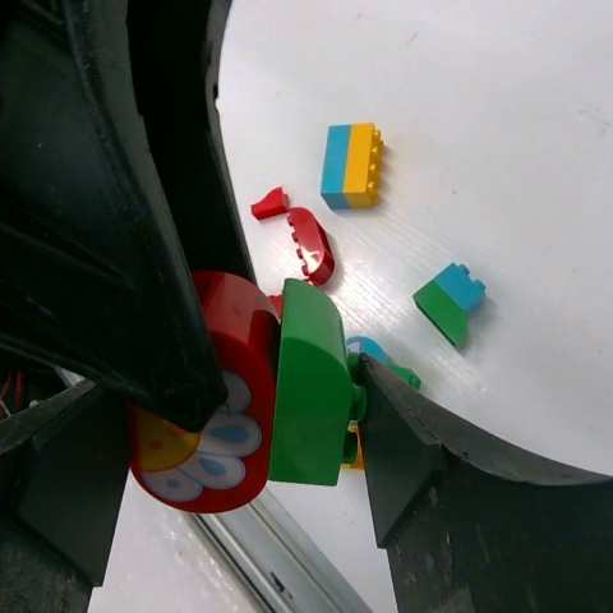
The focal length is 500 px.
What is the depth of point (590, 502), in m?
0.04
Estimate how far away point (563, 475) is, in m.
0.07
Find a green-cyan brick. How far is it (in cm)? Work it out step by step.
Position in the image: (447, 299)
Opposite edges: (434, 324), (481, 282)
Span in the image = sqrt((481 - 434)^2 + (324 - 282)^2) = 63 px
Real span: about 4.4 cm
Depth = focal length * real span / span in the image = 500 * 4.4 / 63 = 34.9 cm
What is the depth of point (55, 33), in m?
0.09
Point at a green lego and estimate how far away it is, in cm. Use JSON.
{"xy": [309, 383], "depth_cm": 11.9}
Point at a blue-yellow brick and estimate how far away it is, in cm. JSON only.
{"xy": [351, 164], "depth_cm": 41.3}
